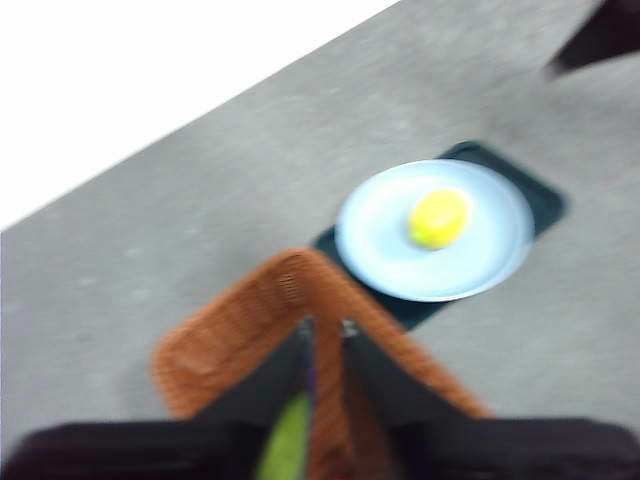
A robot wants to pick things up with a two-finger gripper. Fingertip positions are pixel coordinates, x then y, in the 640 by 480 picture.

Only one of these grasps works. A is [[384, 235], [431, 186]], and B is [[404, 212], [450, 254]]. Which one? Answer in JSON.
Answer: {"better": "B", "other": "slips"}

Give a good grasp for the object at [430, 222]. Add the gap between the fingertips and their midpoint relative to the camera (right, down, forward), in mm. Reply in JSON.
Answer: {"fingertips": [[411, 202], [464, 250]], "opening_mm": 89, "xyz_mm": [121, -17, 503]}

